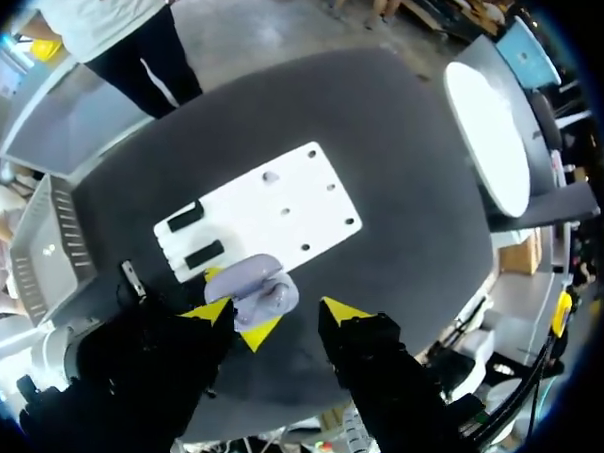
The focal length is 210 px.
**How far into the scene is pixel (274, 351), counting from the camera?**
30 cm

**Give the depth of pixel (447, 272) relative to the camera.**
36 cm

**camera to pixel (287, 155) distance pls**
32 cm

**Can you see whether pixel (141, 104) or pixel (319, 344) is farther from the camera?**
pixel (141, 104)

**the depth at pixel (233, 250)?**
30 cm

**please estimate depth for pixel (194, 246)**
29 cm

